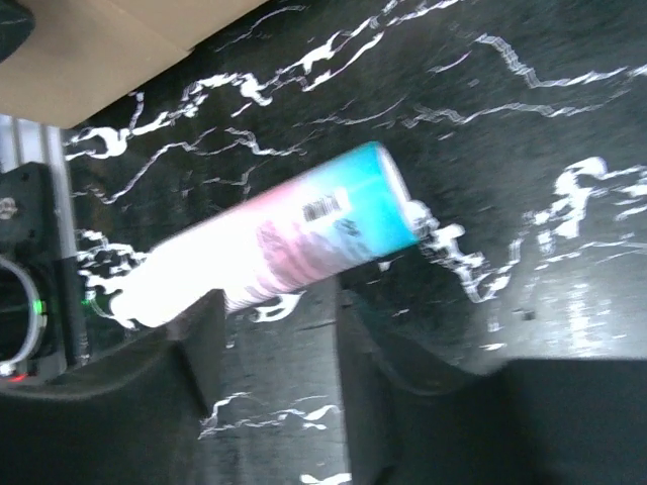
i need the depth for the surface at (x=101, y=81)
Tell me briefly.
About 22.8 cm from the camera.

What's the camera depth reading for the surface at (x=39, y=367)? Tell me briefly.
27.6 cm, roughly.

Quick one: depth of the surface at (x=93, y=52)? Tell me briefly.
Roughly 20.3 cm.

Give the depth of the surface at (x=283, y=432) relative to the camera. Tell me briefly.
About 21.7 cm.

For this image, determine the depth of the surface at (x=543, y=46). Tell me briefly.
About 18.2 cm.

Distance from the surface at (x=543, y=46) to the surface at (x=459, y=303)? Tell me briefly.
Just about 11.0 cm.

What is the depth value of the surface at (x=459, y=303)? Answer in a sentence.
The camera is 19.0 cm from the surface at (x=459, y=303).

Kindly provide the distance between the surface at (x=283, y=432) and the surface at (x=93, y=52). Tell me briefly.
Around 20.7 cm.

